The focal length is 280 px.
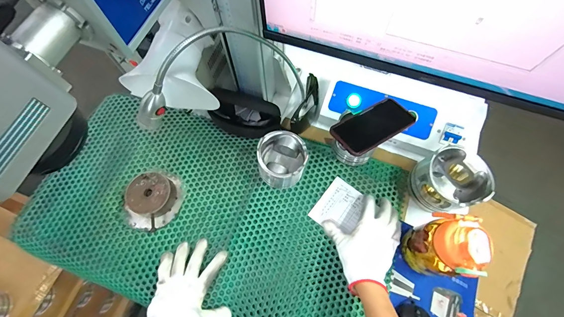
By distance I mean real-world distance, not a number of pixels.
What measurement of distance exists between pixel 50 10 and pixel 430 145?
63.0 centimetres

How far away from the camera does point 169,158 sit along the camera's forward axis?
0.59 meters

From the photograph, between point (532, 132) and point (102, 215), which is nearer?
point (102, 215)

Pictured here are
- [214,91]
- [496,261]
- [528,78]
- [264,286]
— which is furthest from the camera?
[496,261]

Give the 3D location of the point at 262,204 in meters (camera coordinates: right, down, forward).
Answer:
(-0.039, 0.091, 0.554)

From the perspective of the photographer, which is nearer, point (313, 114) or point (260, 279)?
point (260, 279)

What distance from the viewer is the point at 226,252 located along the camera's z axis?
0.51 m

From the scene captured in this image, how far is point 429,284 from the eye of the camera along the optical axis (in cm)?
51.6

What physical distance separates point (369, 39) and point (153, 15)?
27.9 centimetres

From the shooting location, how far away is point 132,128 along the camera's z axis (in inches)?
24.16

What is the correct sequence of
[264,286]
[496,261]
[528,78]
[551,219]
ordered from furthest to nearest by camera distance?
[551,219] > [496,261] > [264,286] > [528,78]

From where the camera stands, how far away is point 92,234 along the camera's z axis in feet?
1.74

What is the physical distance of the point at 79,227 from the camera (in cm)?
53.6

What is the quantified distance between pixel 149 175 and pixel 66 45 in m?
0.29

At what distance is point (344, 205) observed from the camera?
0.55 metres

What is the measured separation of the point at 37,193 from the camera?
1.846ft

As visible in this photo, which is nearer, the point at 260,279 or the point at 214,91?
the point at 260,279

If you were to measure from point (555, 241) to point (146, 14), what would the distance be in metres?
1.90

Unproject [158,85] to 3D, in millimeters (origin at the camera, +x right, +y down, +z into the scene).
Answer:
(-149, -89, 339)

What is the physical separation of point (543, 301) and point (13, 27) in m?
1.95

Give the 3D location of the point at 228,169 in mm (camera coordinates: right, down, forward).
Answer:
(-110, 22, 578)

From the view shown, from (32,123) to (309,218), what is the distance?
43.0 centimetres

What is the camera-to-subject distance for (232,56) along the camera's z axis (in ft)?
1.64
